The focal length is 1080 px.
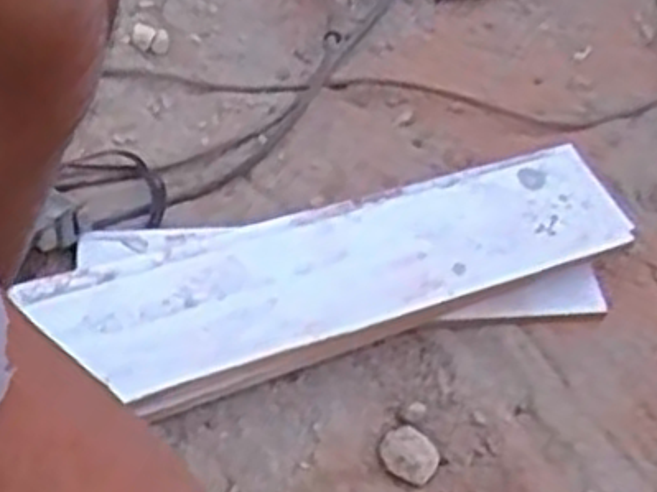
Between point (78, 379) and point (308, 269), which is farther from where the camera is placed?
point (308, 269)

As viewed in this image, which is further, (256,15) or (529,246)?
(256,15)

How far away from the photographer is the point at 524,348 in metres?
0.651

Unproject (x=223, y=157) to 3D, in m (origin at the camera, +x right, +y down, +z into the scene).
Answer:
(-0.071, -0.060, 0.721)

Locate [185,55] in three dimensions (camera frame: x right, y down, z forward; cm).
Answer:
(-10.5, -14.1, 78.7)

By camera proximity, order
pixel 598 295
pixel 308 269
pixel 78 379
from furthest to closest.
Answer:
pixel 598 295
pixel 308 269
pixel 78 379

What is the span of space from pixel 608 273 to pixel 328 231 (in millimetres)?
185

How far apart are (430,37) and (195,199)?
26.1cm

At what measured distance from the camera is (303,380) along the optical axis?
0.624m

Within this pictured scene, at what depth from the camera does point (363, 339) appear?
62.0 centimetres

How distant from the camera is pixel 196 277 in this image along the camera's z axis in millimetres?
607

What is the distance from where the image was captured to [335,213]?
0.649 metres

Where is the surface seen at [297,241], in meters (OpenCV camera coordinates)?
(-0.019, -0.003, 0.635)

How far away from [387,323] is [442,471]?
0.083m

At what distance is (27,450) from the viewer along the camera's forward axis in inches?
9.70

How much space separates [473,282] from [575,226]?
0.079 meters

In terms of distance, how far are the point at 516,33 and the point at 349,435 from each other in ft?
1.279

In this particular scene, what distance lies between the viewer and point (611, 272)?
70.3 centimetres

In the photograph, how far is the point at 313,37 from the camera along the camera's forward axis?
32.06 inches

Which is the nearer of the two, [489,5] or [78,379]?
[78,379]

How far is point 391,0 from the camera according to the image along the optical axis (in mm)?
880

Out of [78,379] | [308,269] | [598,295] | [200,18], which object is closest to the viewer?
[78,379]

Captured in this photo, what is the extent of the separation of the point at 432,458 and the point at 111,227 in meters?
0.231
